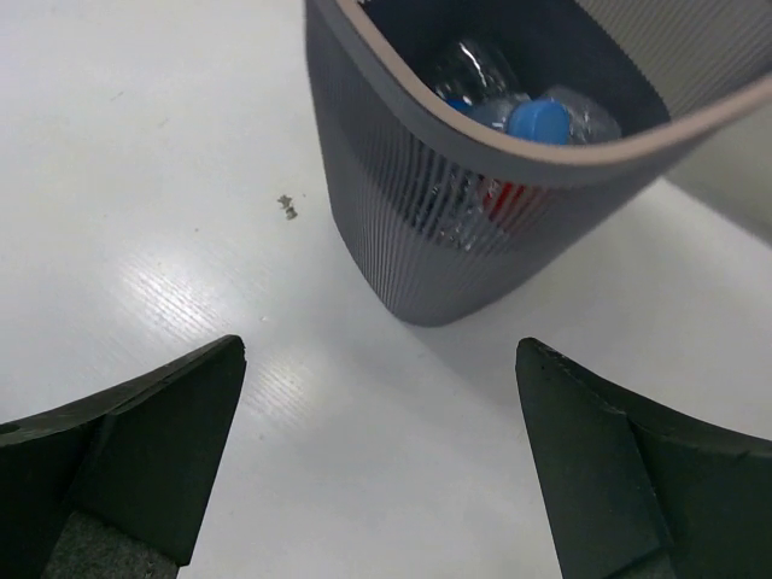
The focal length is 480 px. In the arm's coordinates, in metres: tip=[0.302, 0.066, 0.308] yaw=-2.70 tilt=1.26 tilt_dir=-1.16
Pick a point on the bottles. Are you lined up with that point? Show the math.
Bottles: at (531, 121)
Where the gripper would land, going straight down: (357, 433)
Offset right in the picture ≈ 0.085 m
Offset up in the picture ≈ 0.144 m
Picture right, in the arm's axes = (cos(yaw), sin(yaw)) = (cos(-2.70), sin(-2.70)) = (-0.904, -0.427)
Picture up, in the arm's axes = (-sin(yaw), cos(yaw)) = (0.427, -0.904)
Move = offset right × picture right + offset up × picture up = 0.085 × (-0.904, -0.427) + 0.144 × (0.427, -0.904) = (-0.015, -0.166) m
New position = tip + move = (0.302, 0.066) + (-0.015, -0.166) = (0.287, -0.100) m
Distance to move = √((-0.015)² + (-0.166)²) = 0.167 m
Lined up (within 0.02 m)? 0.167 ≥ 0.02, so no
